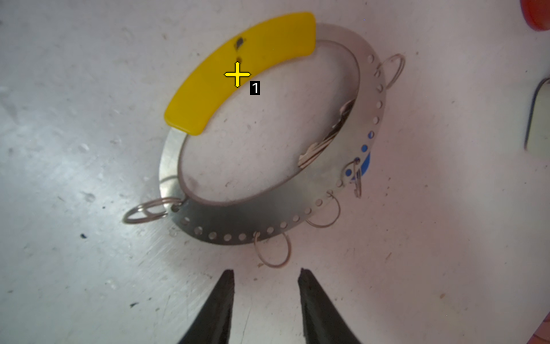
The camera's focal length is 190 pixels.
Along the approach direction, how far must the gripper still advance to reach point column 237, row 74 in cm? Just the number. 3.6
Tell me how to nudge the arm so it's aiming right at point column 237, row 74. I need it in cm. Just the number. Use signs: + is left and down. [1.1, -8.5]
